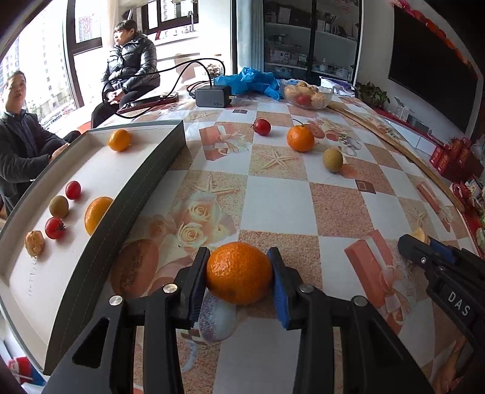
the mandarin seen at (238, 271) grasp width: 1.4 in.
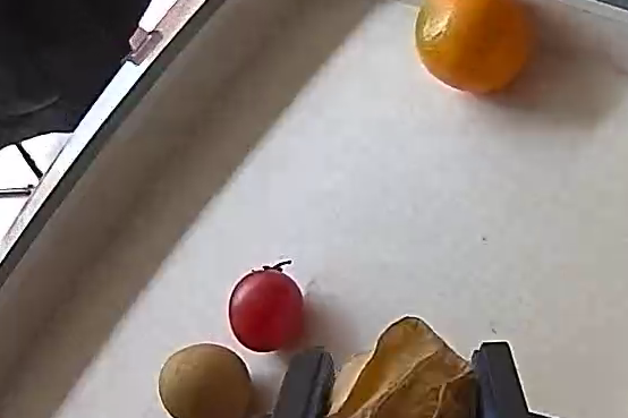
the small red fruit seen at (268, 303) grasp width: 0.8 in.
